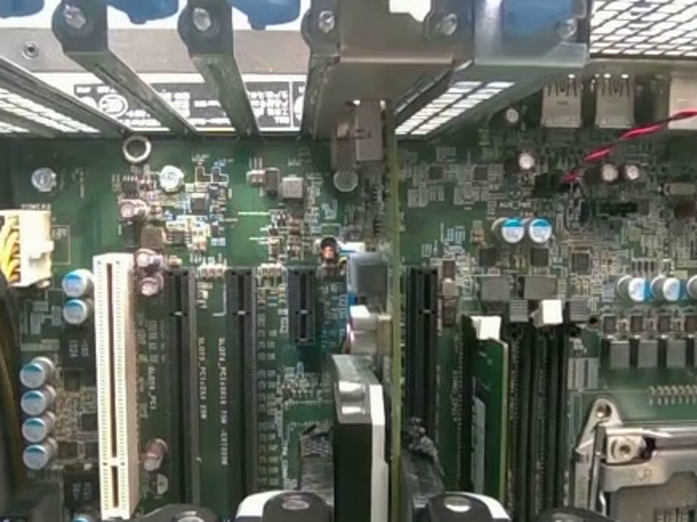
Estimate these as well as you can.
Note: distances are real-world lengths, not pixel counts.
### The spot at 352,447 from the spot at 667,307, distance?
about 14.9 cm

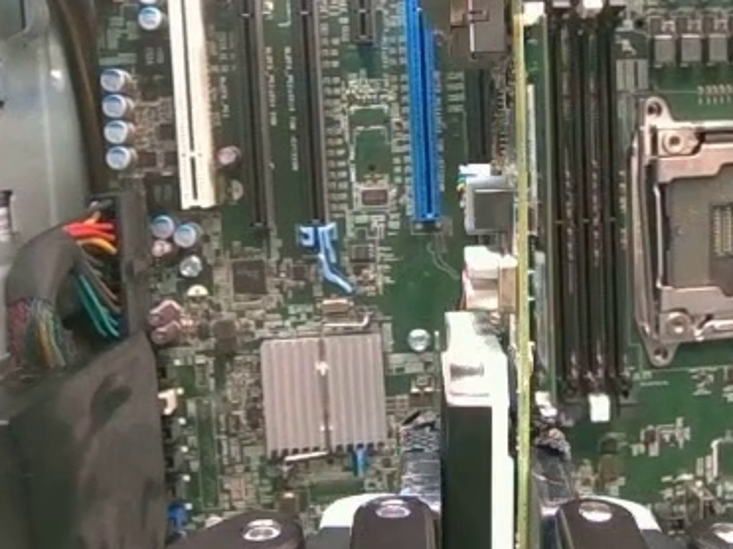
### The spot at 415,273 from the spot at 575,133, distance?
about 7.9 cm

